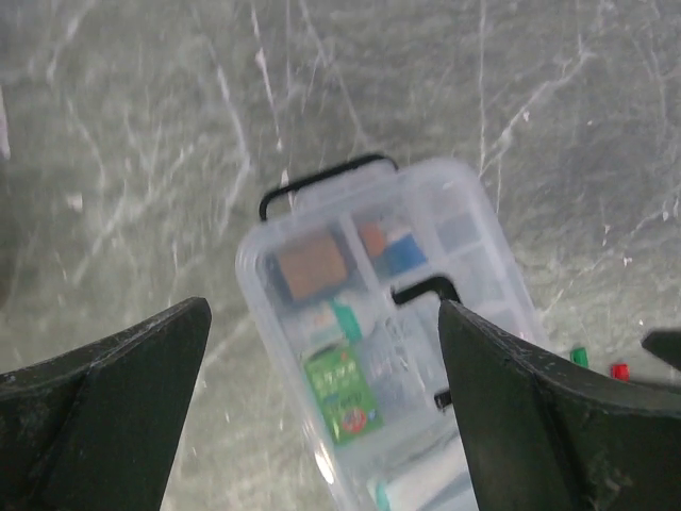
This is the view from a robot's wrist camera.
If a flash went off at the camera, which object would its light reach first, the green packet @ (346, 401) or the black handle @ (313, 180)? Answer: the green packet
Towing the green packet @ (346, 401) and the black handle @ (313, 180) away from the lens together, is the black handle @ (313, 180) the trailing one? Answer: no
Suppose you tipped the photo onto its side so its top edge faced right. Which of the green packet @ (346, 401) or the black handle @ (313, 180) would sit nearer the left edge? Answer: the green packet
